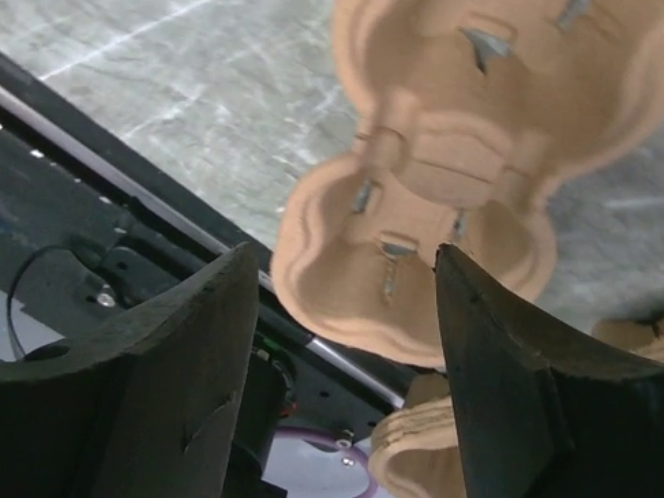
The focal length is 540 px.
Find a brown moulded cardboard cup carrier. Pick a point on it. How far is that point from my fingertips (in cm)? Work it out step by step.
Where the fingertips would meet: at (345, 253), depth ≈ 14.9 cm
Brown moulded cardboard cup carrier: at (532, 8), depth ≈ 18.9 cm
Ahead = object depth - fingertip depth = 18.9 - 14.9 = 4.0 cm
Right of the fingertips ≈ 6.5 cm
Down from the fingertips ≈ -8.1 cm
Straight-line distance = √(ahead² + right² + down²) = √(4.0² + 6.5² + (-8.1)²) = 11.1 cm
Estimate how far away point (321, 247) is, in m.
0.218
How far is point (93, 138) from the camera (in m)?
0.253
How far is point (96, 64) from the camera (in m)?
0.225
